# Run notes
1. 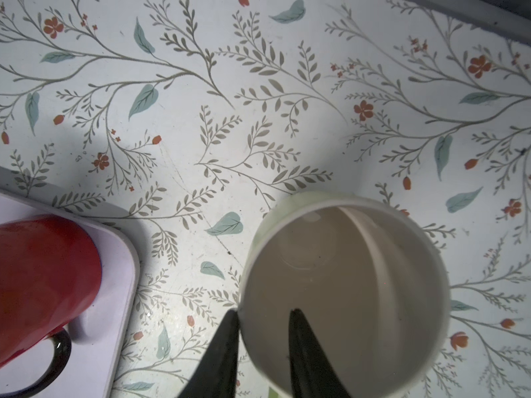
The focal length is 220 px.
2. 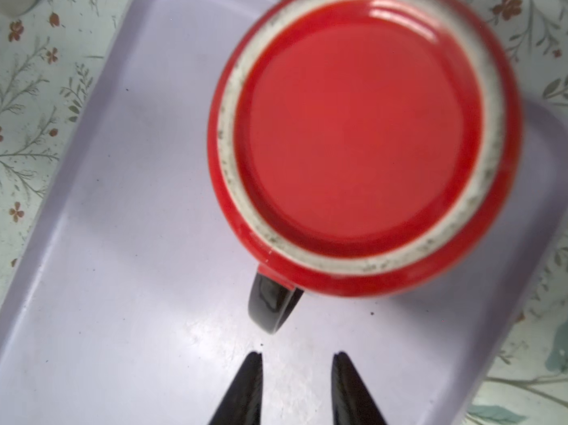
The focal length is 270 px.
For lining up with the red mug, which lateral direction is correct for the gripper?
right
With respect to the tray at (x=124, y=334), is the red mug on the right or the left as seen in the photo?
right
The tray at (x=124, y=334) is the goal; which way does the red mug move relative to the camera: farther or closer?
farther
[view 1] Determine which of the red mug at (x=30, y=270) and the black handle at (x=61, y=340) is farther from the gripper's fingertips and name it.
the black handle
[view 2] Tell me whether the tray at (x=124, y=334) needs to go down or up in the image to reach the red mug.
up
